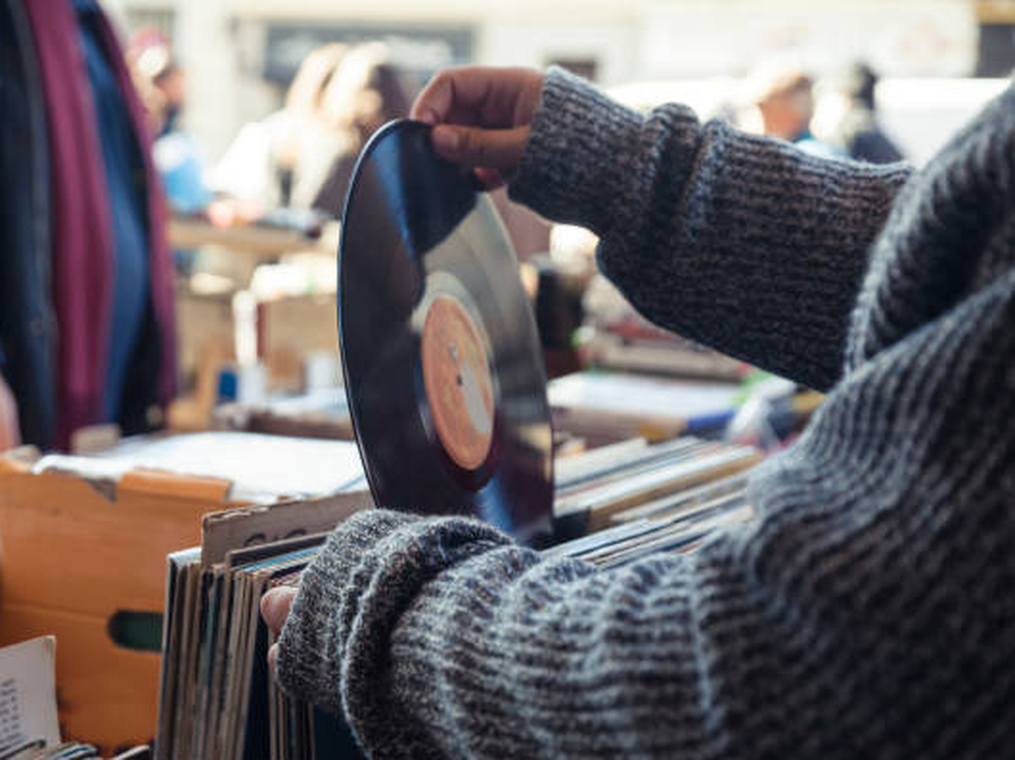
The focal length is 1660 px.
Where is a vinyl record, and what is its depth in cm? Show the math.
Location: (439, 343)
Opposite edges: (389, 125), (485, 519)
Size in the image = sqrt((485 - 389)^2 + (519 - 125)^2) = 406 px
True size ≈ 28.5 cm
Distance from the camera = focal length * true size / size in the image = 1660 * 28.5 / 406 = 116.5 cm
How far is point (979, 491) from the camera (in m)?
0.808
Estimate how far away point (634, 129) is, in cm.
119.4
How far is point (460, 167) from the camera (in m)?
1.263
